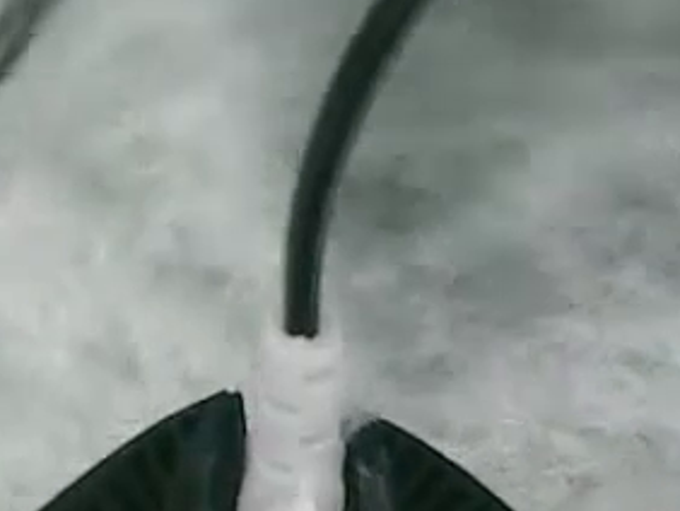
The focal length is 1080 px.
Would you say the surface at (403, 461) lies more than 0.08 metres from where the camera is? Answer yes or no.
yes
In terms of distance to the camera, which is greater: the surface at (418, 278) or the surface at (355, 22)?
the surface at (418, 278)
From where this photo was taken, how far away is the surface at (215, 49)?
0.100 metres
